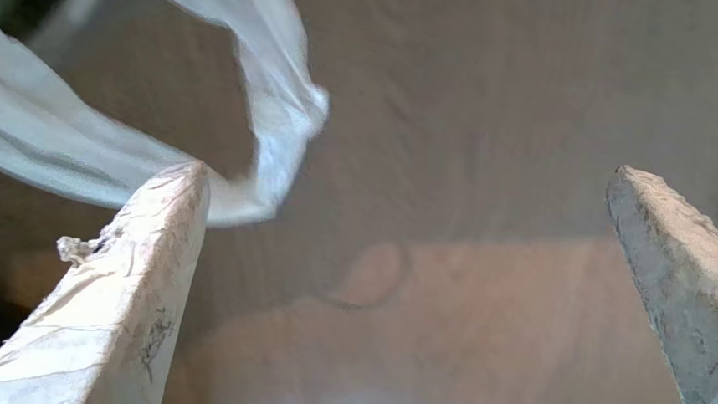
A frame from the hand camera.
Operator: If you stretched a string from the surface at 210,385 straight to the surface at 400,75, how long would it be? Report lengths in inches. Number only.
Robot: 17.1
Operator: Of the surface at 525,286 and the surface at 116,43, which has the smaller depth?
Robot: surface at 116,43
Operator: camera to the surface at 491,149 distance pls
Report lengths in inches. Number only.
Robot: 19.2
